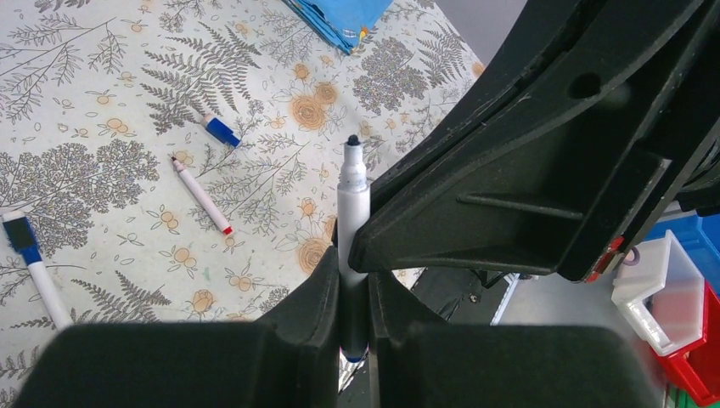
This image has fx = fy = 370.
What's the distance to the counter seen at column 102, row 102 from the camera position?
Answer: roughly 32.3 centimeters
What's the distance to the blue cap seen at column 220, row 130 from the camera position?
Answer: roughly 36.0 centimeters
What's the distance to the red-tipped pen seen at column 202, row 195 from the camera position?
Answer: roughly 33.7 centimeters
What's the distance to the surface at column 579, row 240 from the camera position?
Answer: roughly 12.7 centimeters
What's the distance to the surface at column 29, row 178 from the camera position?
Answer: roughly 28.2 centimeters
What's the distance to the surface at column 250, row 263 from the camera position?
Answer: roughly 34.8 centimeters
